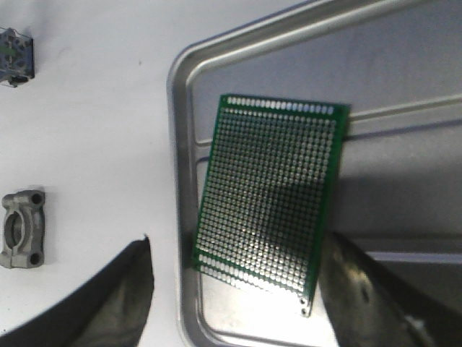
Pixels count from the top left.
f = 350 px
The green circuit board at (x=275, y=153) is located 55 mm from the end effector's fingertips.
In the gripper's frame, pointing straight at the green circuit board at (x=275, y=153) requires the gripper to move up.
